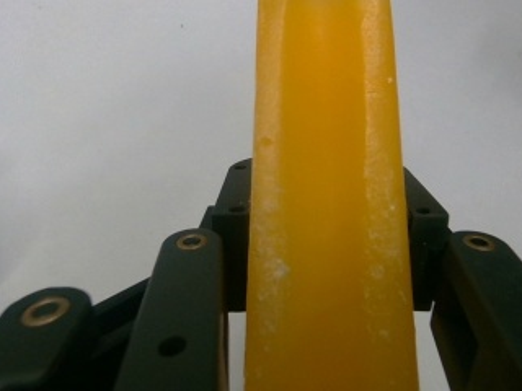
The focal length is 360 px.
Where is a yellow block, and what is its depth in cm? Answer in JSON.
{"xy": [328, 305], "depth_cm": 6.9}
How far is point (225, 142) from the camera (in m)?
0.228
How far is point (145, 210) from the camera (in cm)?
20.7
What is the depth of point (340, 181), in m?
0.075
